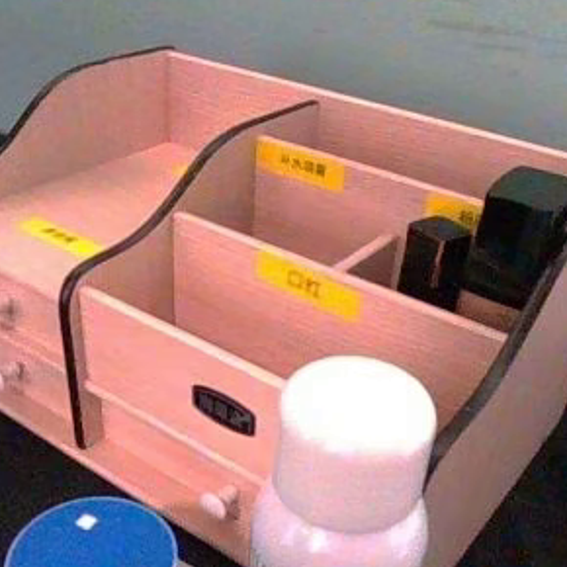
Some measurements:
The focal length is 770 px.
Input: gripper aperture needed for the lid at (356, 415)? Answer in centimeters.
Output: About 3.2 centimeters, judging by the image.
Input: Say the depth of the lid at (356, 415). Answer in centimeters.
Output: It's roughly 16.4 centimeters from the lens.
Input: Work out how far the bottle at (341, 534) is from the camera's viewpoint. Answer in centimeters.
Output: Depth: 17.2 centimeters.
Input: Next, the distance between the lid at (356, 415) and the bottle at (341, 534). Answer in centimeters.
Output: My estimate is 2.8 centimeters.
